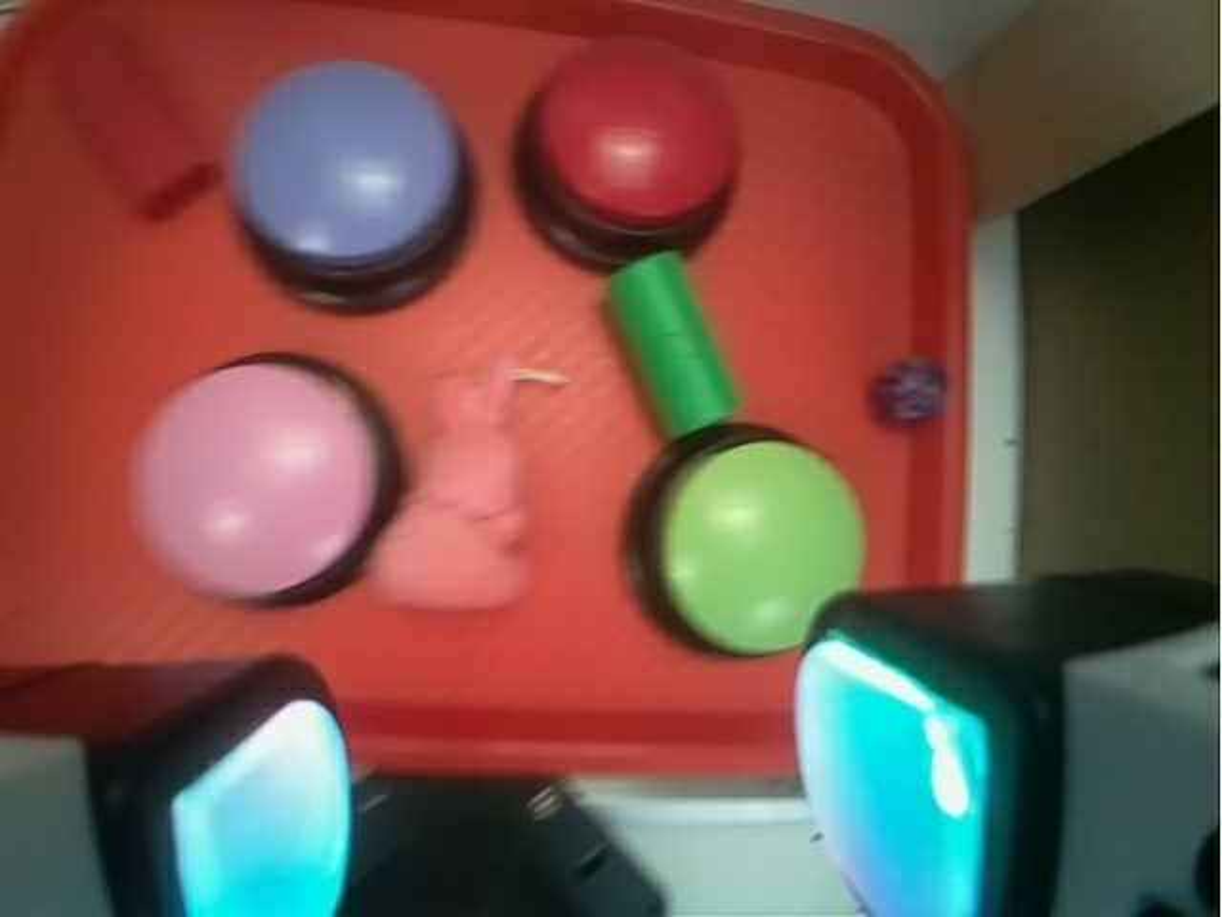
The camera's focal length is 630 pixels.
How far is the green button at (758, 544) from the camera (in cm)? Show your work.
Physical size ≈ 7.3 cm
Opposite edges: (687, 621), (832, 466)
Apparent size = √((832 - 687)² + (621 - 466)²) = 212 px
Depth = focal length · physical size / apparent size = 630 · 7.3 / 212 = 21.7 cm
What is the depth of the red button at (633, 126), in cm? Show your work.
Physical size ≈ 6.6 cm
Opposite edges: (582, 50), (690, 212)
Apparent size = √((690 - 582)² + (212 - 50)²) = 195 px
Depth = focal length · physical size / apparent size = 630 · 6.6 / 195 = 21.3 cm
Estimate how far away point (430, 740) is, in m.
0.21
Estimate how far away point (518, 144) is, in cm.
22.4
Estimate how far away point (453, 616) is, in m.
0.22
